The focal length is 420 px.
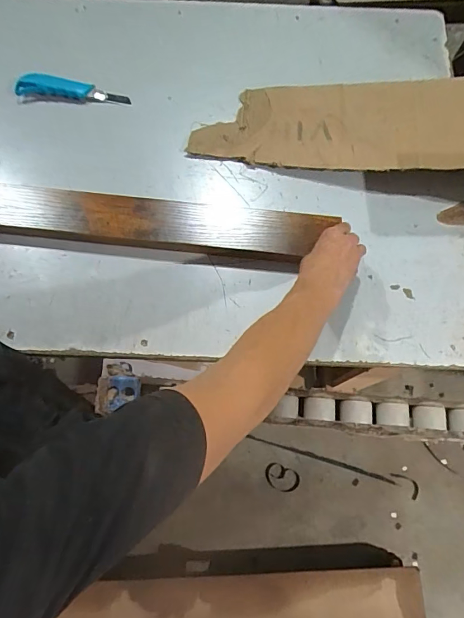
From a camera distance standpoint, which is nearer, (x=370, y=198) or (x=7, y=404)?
(x=7, y=404)

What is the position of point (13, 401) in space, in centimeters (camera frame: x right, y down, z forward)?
(-22.7, 9.6, 43.7)

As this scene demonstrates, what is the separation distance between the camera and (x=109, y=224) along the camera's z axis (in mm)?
635

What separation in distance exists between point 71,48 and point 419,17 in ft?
2.364

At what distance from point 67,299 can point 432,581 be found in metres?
1.287

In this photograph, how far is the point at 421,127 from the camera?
0.672m

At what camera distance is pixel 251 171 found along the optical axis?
0.712 meters

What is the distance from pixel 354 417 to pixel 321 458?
3.005 feet

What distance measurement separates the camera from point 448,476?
1298mm

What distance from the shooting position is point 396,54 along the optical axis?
897 millimetres

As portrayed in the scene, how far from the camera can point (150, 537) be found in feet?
4.049

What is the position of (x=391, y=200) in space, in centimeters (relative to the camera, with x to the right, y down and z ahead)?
(26.4, -18.0, 69.7)

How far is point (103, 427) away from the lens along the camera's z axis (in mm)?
268

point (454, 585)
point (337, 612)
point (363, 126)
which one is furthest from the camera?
point (454, 585)

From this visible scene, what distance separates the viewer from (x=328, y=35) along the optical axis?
0.878 meters

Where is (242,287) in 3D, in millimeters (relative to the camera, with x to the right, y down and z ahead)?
(17, -33, 643)

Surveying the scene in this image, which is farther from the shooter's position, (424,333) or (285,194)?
(285,194)

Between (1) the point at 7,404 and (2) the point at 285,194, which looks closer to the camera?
(1) the point at 7,404

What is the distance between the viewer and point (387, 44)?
894 millimetres

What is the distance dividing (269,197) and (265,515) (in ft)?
3.259

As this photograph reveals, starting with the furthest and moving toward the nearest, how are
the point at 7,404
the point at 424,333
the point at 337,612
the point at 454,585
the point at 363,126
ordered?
1. the point at 454,585
2. the point at 337,612
3. the point at 363,126
4. the point at 424,333
5. the point at 7,404

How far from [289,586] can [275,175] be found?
3.348 ft

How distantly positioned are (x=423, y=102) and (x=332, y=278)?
39.0 cm
